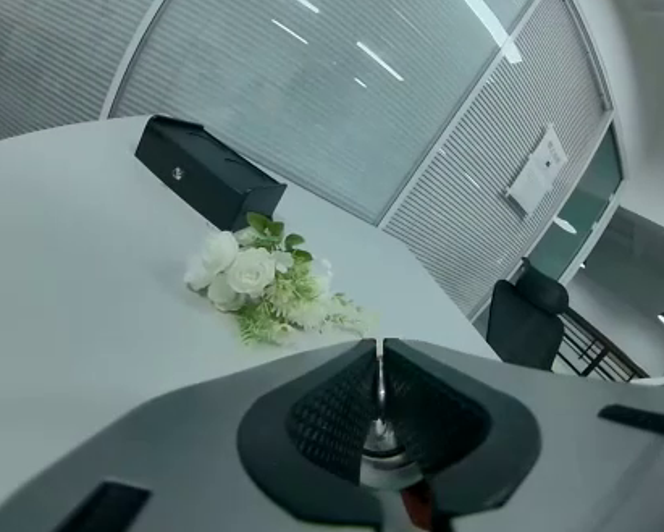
the spot at pixel column 310, row 225 z distance from camera: 58.9 cm.
front-most of the black box at pixel column 205, row 173, the spot at pixel column 458, row 143: The black box at pixel column 205, row 173.
the spot at pixel column 508, row 146 camera distance: 89.7 cm.
camera proximity the spot at pixel column 251, row 46 vs the spot at pixel column 375, row 309: The spot at pixel column 375, row 309.
viewer distance to the spot at pixel column 487, row 346: 54.4 cm.
the spot at pixel column 251, row 46 / the black box at pixel column 205, row 173 distance: 58.4 cm.
the spot at pixel column 477, row 152 depth: 89.7 cm.
